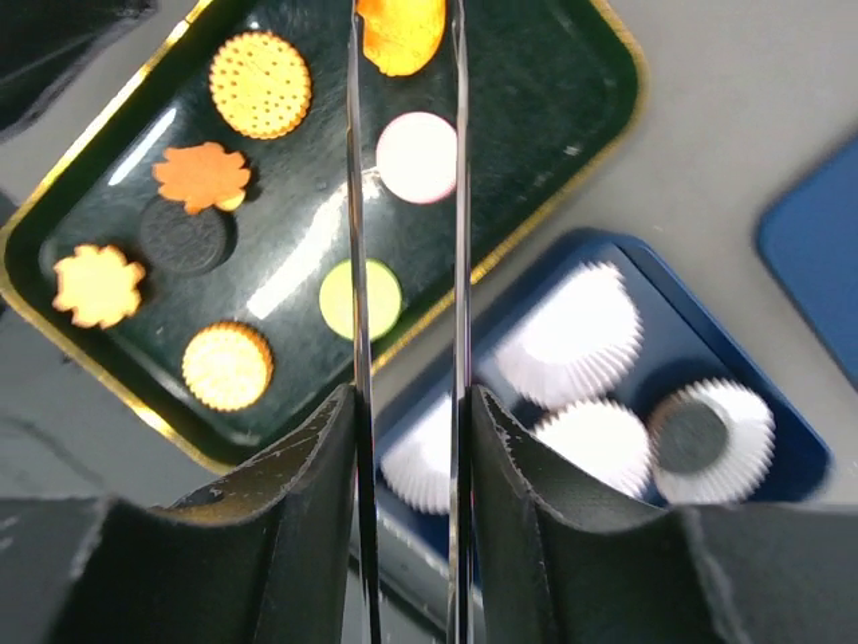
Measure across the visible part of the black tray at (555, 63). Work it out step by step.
True size ~ 19.7 cm
Opposite edges: (107, 383), (343, 107)
Apparent size = sqrt((343 - 107)**2 + (383 - 107)**2) = 363 px
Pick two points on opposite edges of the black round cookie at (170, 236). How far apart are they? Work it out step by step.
True size ~ 4.5 cm
Opposite edges: (139, 230), (227, 247)
Apparent size = sqrt((227 - 139)**2 + (247 - 230)**2) = 90 px
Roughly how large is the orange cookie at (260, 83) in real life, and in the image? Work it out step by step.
True size ~ 4.9 cm
Opposite edges: (260, 32), (260, 138)
Apparent size = 138 - 32 = 106 px
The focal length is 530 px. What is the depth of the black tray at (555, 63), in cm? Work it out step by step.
Depth = focal length * true size / apparent size = 530 * 19.7 / 363 = 28.8 cm
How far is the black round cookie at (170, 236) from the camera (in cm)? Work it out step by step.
Depth = focal length * true size / apparent size = 530 * 4.5 / 90 = 26.5 cm
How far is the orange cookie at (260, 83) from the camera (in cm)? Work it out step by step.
Depth = focal length * true size / apparent size = 530 * 4.9 / 106 = 24.5 cm
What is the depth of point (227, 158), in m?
0.264
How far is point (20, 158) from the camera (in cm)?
27.2
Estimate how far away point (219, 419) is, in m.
0.310
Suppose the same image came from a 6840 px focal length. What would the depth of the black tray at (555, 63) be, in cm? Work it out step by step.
Depth = focal length * true size / apparent size = 6840 * 19.7 / 363 = 371.2 cm
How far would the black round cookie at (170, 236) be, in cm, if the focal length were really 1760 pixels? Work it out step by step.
Depth = focal length * true size / apparent size = 1760 * 4.5 / 90 = 88.0 cm
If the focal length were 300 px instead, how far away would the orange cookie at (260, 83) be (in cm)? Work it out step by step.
Depth = focal length * true size / apparent size = 300 * 4.9 / 106 = 13.9 cm
